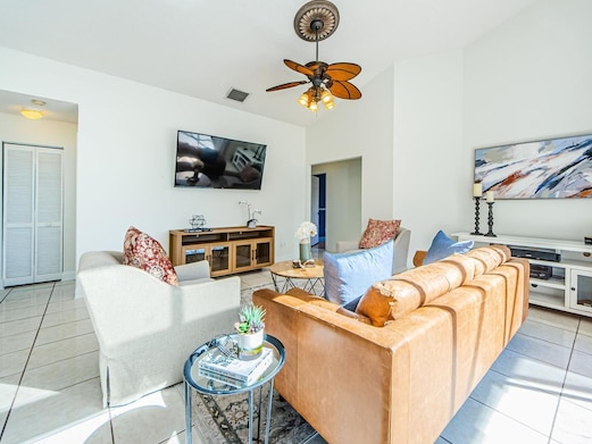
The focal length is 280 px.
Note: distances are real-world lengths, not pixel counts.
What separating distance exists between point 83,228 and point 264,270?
8.36ft

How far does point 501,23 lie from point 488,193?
7.34 ft

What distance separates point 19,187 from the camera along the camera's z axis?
3.93 meters

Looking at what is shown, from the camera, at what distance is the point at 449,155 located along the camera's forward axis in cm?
394

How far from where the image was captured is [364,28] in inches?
130

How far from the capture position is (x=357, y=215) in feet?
20.7

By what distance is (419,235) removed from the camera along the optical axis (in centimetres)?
413

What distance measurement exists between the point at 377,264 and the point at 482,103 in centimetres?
353

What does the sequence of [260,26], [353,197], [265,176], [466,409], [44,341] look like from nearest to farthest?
1. [466,409]
2. [44,341]
3. [260,26]
4. [265,176]
5. [353,197]

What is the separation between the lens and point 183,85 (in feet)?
13.2

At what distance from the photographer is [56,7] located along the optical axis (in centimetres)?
265

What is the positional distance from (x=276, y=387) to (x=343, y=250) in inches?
105

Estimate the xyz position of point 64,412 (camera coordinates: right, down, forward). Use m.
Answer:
(-1.27, 1.05, 1.62)

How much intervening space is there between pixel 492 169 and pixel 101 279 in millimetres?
4297

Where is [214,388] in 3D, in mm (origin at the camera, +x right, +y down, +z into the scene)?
(-300, 622, 1061)

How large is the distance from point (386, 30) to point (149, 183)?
3.75 metres

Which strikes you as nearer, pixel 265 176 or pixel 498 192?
pixel 498 192

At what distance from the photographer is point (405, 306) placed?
3.79 ft

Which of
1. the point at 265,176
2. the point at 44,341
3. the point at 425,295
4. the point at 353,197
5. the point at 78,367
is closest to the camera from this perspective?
the point at 425,295

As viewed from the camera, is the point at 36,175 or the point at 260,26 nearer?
the point at 260,26

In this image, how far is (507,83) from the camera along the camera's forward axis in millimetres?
3415

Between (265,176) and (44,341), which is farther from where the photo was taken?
(265,176)

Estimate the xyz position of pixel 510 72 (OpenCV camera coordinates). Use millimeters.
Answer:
(2770, -1928, 3381)
